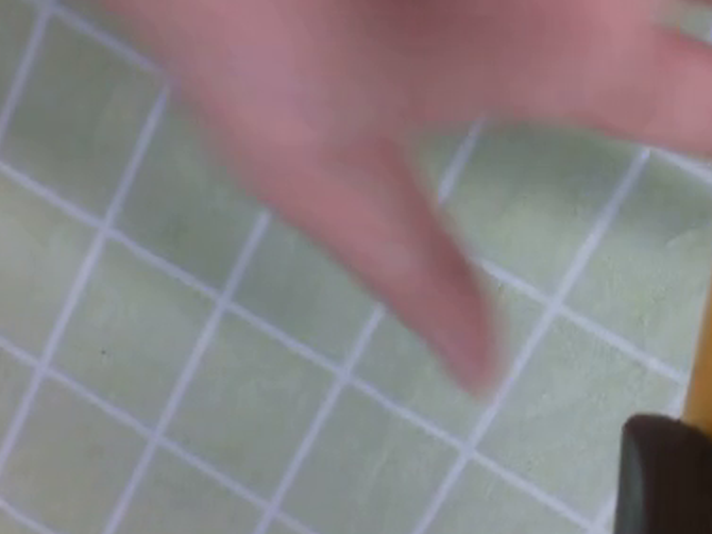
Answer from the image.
Q: depth from camera for the spot at pixel (495, 138)
I need it in centimeters.
A: 29.7
Q: depth from camera for the spot at pixel (199, 397)
I need it in centimeters.
A: 34.0
Q: depth from camera for the spot at pixel (384, 417)
I need it in centimeters.
A: 32.2
Q: depth from camera for the spot at pixel (541, 480)
I need it in centimeters.
A: 31.0
Q: depth from camera for the spot at pixel (210, 319)
I need it in centimeters.
A: 33.4
Q: depth from camera for the spot at pixel (12, 93)
I need it in centimeters.
A: 34.1
